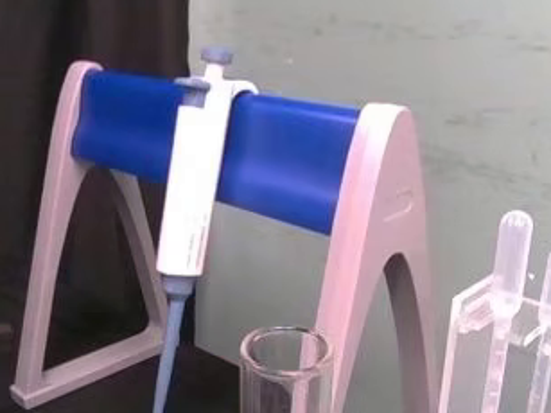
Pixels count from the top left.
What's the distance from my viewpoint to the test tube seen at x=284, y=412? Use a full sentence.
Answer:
The test tube seen at x=284, y=412 is at a depth of 13.0 centimetres.
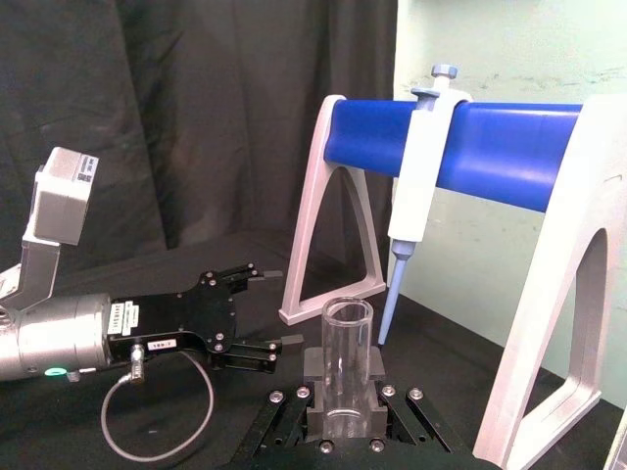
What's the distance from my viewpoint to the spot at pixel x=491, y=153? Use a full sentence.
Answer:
The spot at pixel x=491, y=153 is at a depth of 27.7 centimetres.
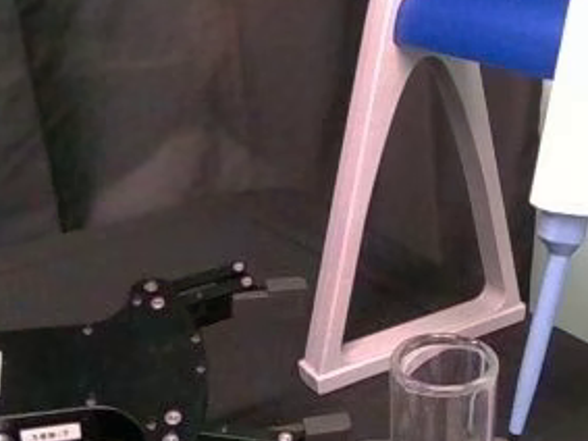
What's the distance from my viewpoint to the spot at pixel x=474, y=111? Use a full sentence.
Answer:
The spot at pixel x=474, y=111 is at a depth of 48.1 centimetres.
